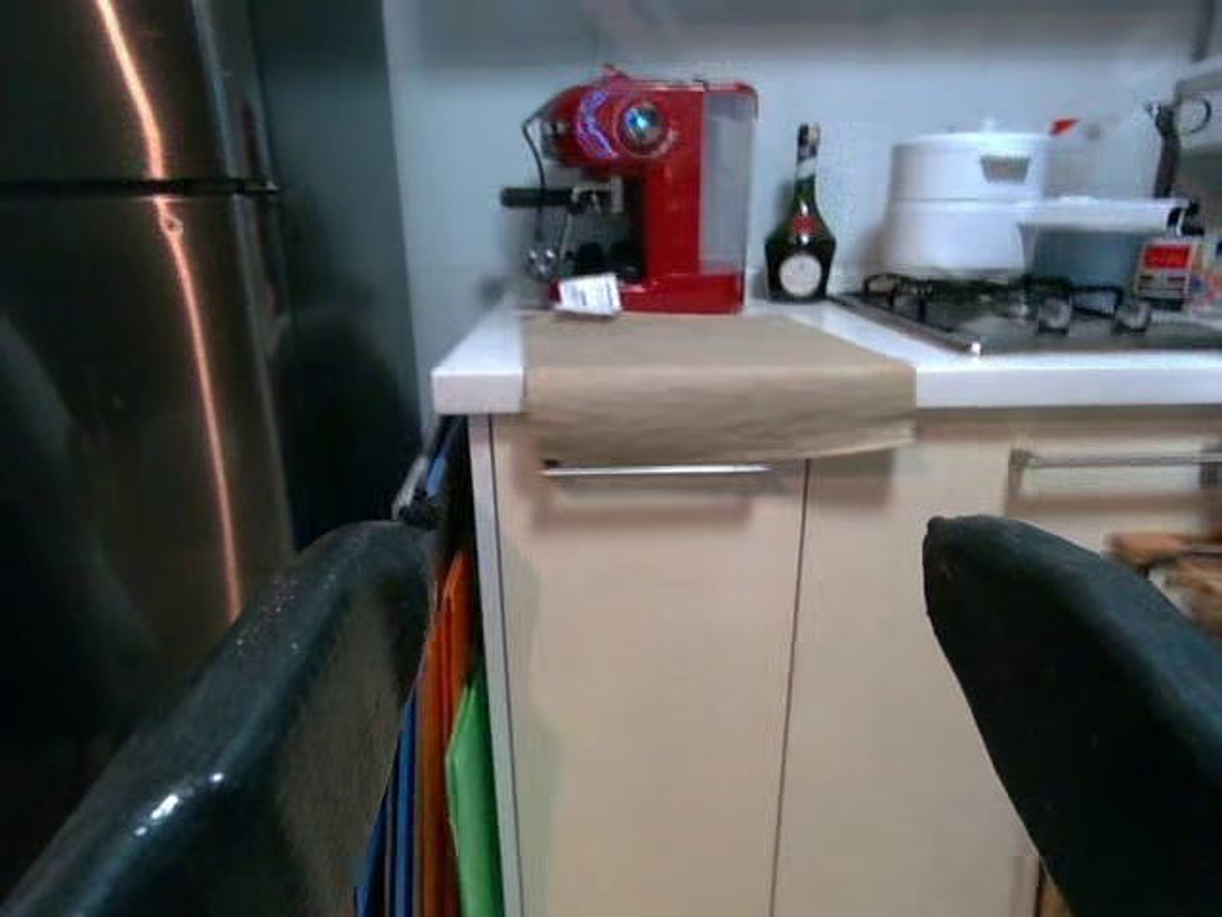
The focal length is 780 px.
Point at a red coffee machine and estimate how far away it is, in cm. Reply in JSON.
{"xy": [659, 148], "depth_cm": 91.0}
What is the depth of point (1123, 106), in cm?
116.0
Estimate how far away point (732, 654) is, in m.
0.763
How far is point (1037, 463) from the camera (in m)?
0.706
